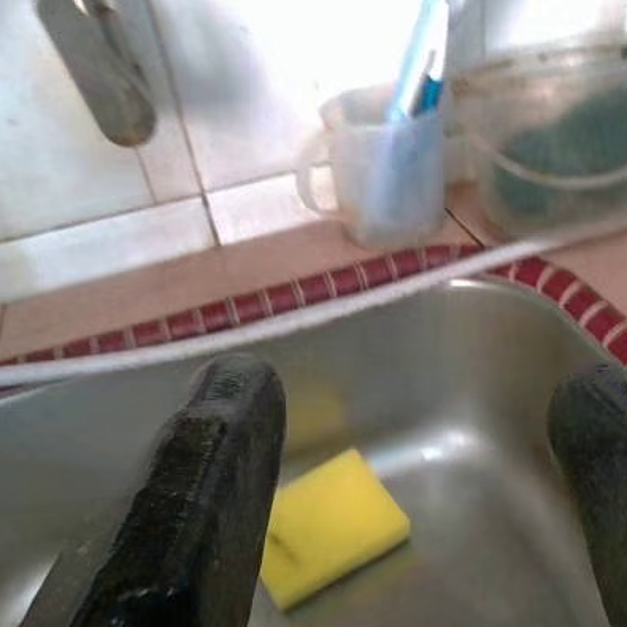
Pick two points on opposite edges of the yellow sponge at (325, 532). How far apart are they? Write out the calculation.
Real span ≈ 6.8 cm
Endpoints: (295, 480), (349, 573)
Apparent span = √((349 - 295)² + (573 - 480)²) = 108 px
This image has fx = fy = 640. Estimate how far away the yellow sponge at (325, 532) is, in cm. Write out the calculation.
Distance = focal length × real span / apparent span = 640 × 6.8 / 108 = 40.3 cm
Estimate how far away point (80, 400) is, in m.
0.339
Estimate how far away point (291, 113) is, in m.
0.383
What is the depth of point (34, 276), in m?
0.384
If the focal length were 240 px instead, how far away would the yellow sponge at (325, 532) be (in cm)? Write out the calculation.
Distance = focal length × real span / apparent span = 240 × 6.8 / 108 = 15.1 cm
